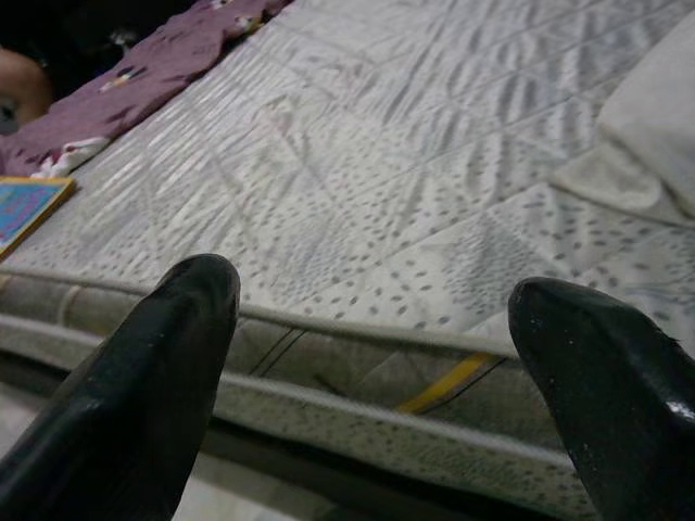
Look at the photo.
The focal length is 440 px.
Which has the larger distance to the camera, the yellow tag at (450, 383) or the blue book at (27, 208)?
The blue book
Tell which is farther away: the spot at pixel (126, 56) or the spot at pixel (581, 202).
The spot at pixel (126, 56)
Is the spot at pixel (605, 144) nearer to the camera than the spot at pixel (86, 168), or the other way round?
The spot at pixel (605, 144)
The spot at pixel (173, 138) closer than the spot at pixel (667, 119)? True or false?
False
